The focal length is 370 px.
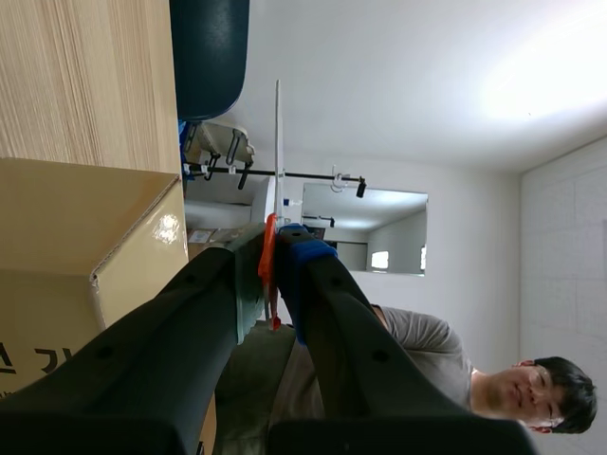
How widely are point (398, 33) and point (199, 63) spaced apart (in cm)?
104.5

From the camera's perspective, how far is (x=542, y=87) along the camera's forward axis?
1.53 meters

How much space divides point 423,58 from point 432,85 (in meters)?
0.20

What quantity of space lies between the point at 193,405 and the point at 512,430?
60mm

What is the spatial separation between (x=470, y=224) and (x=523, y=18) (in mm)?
1515

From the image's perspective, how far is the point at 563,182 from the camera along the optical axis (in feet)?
6.90

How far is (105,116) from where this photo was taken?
33.0 centimetres

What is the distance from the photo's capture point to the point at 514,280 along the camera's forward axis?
95.53 inches

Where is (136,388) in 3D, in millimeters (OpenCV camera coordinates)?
(-28, 27, 60)

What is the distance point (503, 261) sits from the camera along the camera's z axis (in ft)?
8.02

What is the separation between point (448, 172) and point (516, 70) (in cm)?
112.3

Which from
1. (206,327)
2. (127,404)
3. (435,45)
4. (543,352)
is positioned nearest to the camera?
(127,404)

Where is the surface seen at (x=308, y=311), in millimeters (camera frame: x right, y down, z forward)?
(0, 23, 98)

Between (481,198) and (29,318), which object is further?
(481,198)

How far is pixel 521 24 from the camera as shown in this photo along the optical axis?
1208 millimetres

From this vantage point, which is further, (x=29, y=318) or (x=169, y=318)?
(x=29, y=318)

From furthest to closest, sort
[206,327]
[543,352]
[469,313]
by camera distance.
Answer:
[469,313] → [543,352] → [206,327]

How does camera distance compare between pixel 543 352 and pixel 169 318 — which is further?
pixel 543 352

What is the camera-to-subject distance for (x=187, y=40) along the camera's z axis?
0.49 meters

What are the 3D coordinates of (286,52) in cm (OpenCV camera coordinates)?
(-9.1, -69.6, 148.8)

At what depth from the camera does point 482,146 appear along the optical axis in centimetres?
216.1

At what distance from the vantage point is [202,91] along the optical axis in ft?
1.77

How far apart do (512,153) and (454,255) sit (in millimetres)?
732
